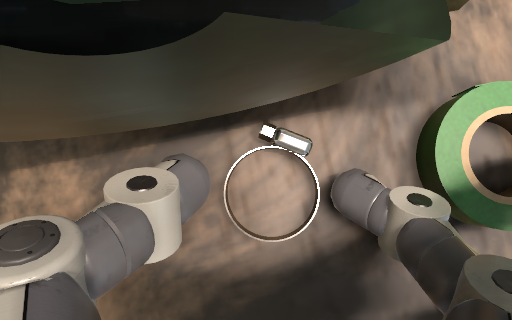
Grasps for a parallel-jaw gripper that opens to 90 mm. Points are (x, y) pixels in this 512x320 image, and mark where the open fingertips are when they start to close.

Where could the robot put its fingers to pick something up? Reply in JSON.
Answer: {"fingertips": [[270, 100], [279, 265]]}

